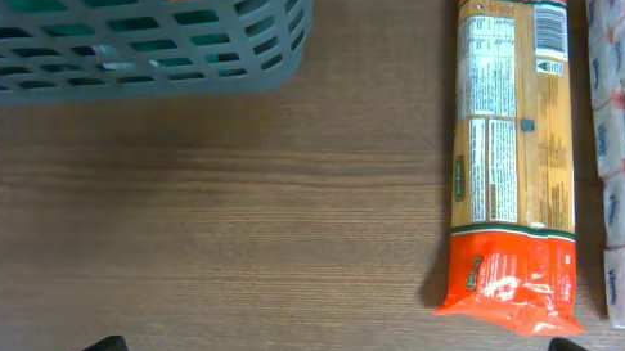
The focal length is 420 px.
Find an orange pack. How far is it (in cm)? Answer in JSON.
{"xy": [512, 282], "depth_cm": 26.8}
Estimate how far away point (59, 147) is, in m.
0.346
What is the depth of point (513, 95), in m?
0.299
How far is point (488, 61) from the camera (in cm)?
30.6
